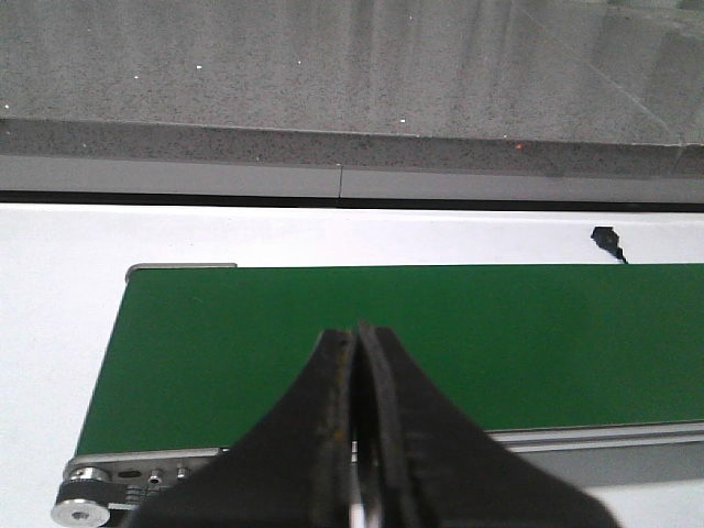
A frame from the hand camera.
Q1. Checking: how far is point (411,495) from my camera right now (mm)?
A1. Approximately 62 mm.

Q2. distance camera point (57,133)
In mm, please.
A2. It's roughly 527 mm from the lens.

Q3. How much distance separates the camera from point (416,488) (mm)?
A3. Around 62 mm.

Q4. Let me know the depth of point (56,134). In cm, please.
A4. That's 52.8 cm.

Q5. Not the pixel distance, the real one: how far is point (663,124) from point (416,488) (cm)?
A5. 69.7 cm or so.

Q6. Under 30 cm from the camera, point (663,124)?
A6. no

